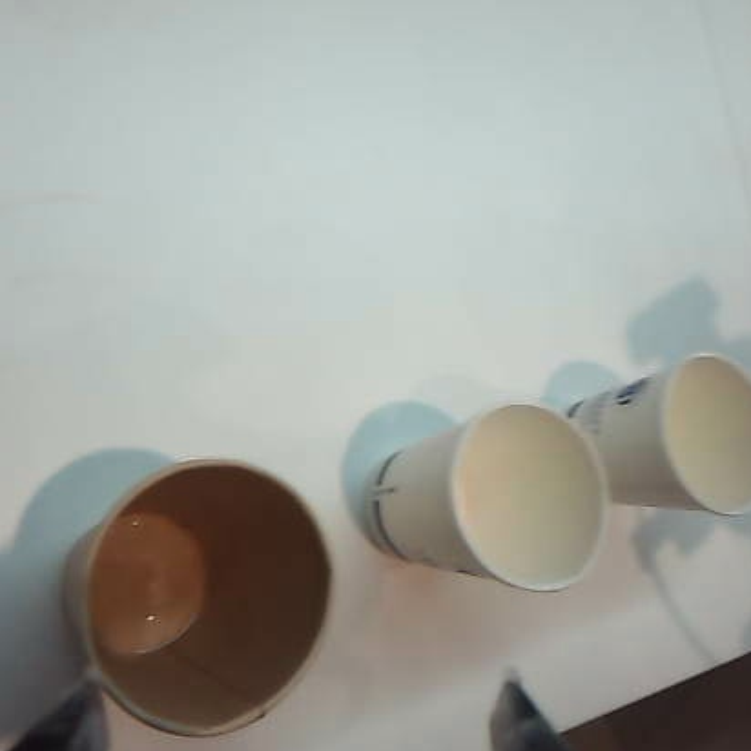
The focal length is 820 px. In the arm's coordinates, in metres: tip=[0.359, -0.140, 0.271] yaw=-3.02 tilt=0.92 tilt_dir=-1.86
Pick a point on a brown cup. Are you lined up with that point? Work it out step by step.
Brown cup: pixel (237, 571)
Going straight down, the gripper lands at: (37, 661)
Gap right in the picture ≈ 0.061 m
Gap up in the picture ≈ 0.033 m
Picture right, in the arm's axes = (cos(yaw), sin(yaw)) = (cos(-3.02), sin(-3.02)) = (-0.993, -0.121)
Picture up, in the arm's axes = (-sin(yaw), cos(yaw)) = (0.121, -0.993)
Move = gap right × picture right + gap up × picture up = 0.061 × (-0.993, -0.121) + 0.033 × (0.121, -0.993) = (-0.057, -0.040) m
Goal = tip + move = (0.359, -0.140) + (-0.057, -0.040) = (0.302, -0.180) m
Distance to move = √((-0.057)² + (-0.040)²) = 0.070 m
Lined up (within 0.02 m)? 0.070 ≥ 0.02, so no
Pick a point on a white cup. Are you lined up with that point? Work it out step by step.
White cup: pixel (500, 498)
Going straight down, the gripper lands at: (37, 661)
Gap right in the picture ≈ 0.152 m
Gap up in the picture ≈ 0.063 m
Picture right, in the arm's axes = (cos(yaw), sin(yaw)) = (cos(-3.02), sin(-3.02)) = (-0.993, -0.121)
Picture up, in the arm's axes = (-sin(yaw), cos(yaw)) = (0.121, -0.993)
Move = gap right × picture right + gap up × picture up = 0.152 × (-0.993, -0.121) + 0.063 × (0.121, -0.993) = (-0.143, -0.081) m
Goal = tip + move = (0.359, -0.140) + (-0.143, -0.081) = (0.216, -0.221) m
Distance to move = √((-0.143)² + (-0.081)²) = 0.164 m
Lined up (within 0.02 m)? 0.164 ≥ 0.02, so no
